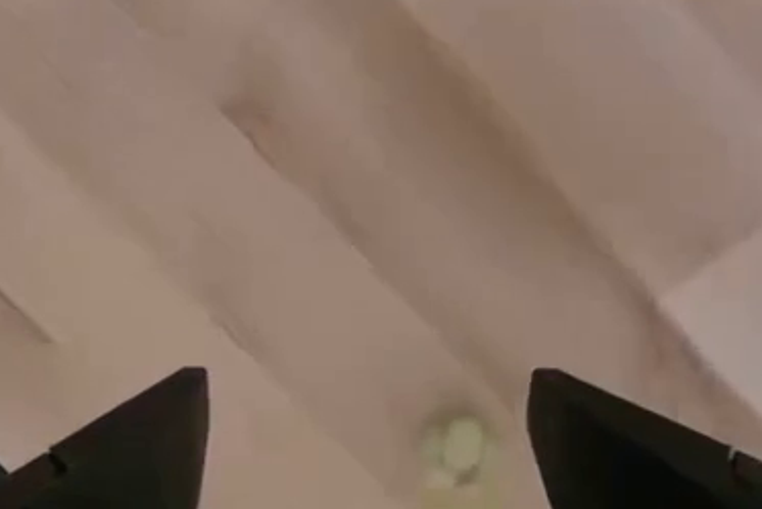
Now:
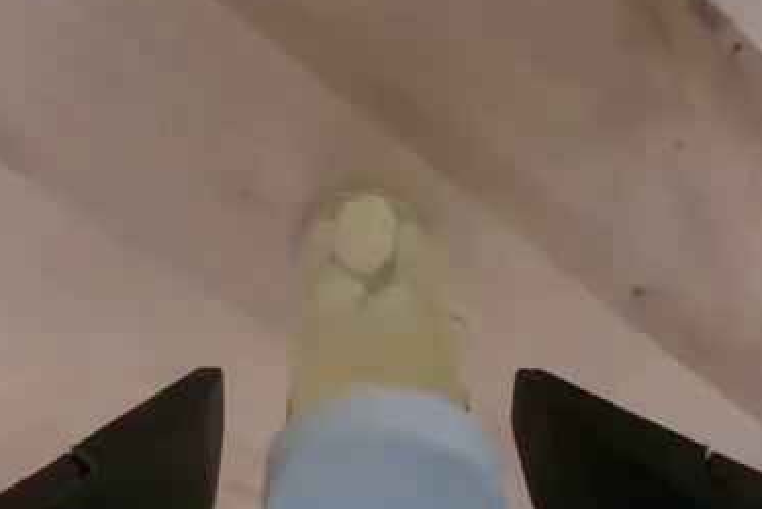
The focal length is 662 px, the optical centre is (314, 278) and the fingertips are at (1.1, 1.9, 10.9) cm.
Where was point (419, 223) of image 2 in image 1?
[499, 446]
